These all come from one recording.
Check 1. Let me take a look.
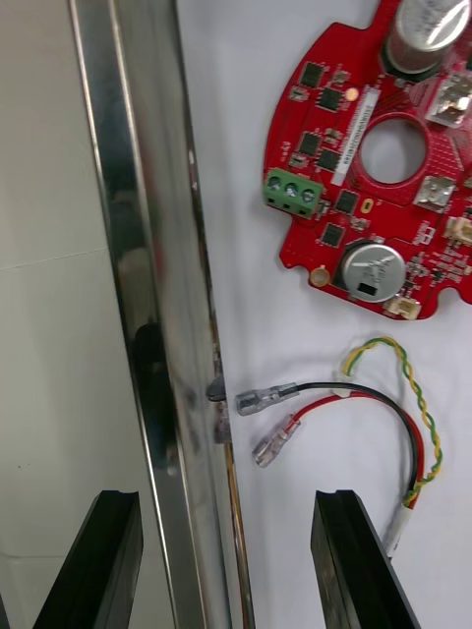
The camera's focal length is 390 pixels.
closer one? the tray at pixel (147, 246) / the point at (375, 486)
The tray at pixel (147, 246).
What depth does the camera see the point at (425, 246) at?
0.115 m.
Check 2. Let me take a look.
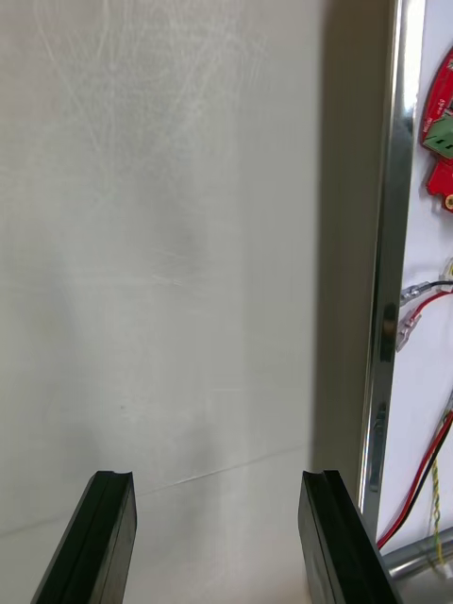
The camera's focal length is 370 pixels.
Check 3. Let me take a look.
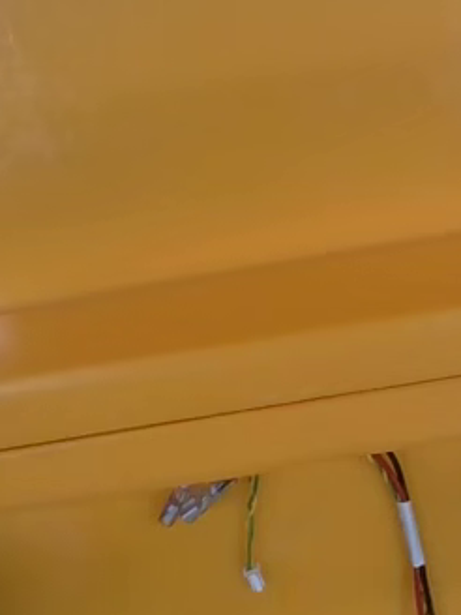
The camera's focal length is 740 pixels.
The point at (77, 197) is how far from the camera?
0.215 m.
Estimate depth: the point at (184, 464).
0.163 m.
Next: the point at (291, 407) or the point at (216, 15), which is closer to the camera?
The point at (291, 407).
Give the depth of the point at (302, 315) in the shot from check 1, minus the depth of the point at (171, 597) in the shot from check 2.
-0.052 m.
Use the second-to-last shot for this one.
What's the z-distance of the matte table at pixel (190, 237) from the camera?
0.143 m.
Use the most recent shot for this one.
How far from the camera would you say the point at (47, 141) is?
0.212 m.
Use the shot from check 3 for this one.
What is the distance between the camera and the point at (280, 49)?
0.205 m.
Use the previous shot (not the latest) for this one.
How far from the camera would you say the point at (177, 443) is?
0.164 m.
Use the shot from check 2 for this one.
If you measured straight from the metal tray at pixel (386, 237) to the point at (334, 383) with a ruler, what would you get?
0.075 m.
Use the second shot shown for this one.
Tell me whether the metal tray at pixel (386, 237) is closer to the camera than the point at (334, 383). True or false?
True.
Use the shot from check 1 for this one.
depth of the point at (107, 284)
0.136 m.
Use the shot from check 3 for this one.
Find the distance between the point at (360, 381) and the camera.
0.158 m.
